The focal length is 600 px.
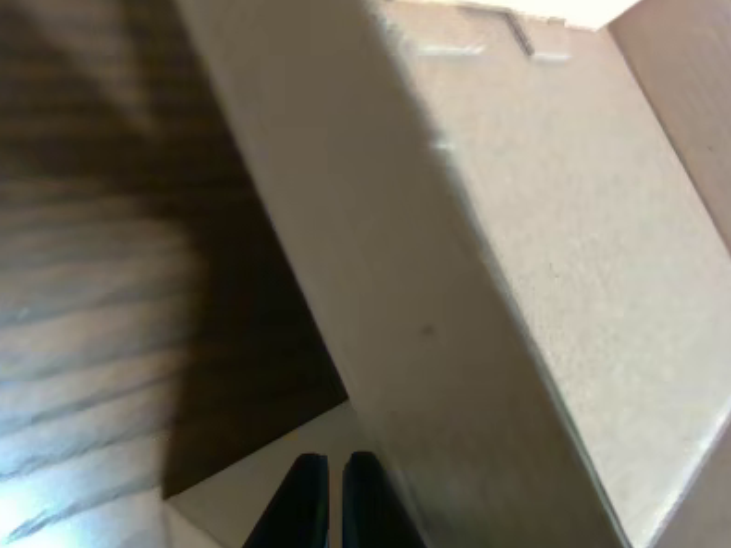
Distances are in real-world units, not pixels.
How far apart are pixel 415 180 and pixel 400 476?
4.3 centimetres

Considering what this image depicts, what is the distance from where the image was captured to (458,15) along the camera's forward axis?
17.6 centimetres

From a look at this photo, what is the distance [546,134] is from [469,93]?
0.105 ft

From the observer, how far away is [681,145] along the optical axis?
0.759ft

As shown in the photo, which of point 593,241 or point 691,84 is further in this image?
point 691,84

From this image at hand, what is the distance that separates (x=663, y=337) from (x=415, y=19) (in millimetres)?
114

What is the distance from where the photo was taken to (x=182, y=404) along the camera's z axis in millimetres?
154

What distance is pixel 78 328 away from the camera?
0.13 meters

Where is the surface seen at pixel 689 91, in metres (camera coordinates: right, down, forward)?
(0.119, -0.068, 0.228)

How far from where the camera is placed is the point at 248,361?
169mm

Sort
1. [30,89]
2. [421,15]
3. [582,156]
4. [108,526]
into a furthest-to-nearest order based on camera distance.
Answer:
1. [582,156]
2. [421,15]
3. [108,526]
4. [30,89]

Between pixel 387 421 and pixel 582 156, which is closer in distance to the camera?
pixel 387 421

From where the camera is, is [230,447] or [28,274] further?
[230,447]

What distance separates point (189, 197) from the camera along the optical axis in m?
0.15

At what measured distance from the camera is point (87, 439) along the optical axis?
13.5cm

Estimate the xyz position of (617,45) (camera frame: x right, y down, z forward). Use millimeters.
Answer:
(97, -89, 237)

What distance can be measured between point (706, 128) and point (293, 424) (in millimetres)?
183

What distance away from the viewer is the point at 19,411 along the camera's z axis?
0.12 m

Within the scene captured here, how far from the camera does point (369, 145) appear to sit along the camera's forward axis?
0.08 m

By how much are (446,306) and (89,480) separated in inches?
4.18

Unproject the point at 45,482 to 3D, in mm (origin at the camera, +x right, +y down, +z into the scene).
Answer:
(-71, 46, 129)

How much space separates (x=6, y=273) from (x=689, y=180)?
0.23 meters

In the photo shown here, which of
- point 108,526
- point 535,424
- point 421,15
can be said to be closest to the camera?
point 535,424
